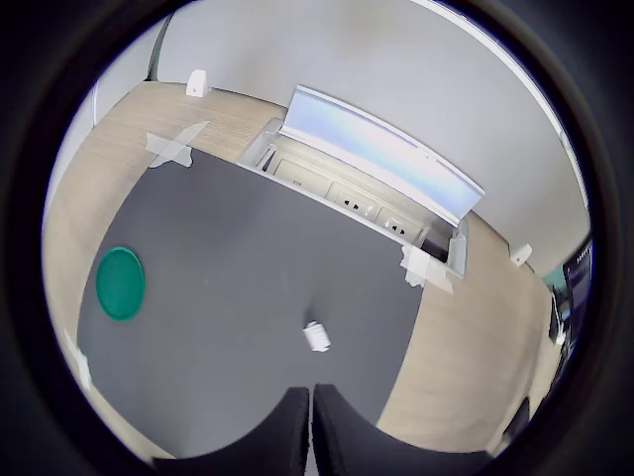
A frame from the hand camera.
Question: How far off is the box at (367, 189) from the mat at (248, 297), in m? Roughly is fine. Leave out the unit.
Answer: 0.25

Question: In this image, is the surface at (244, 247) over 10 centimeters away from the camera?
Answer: yes

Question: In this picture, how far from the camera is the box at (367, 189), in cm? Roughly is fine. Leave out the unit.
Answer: 42

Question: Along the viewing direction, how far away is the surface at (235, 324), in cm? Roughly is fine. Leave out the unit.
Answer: 25

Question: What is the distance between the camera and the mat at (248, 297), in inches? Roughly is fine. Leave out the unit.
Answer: 10

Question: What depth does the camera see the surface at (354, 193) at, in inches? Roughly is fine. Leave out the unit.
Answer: 17

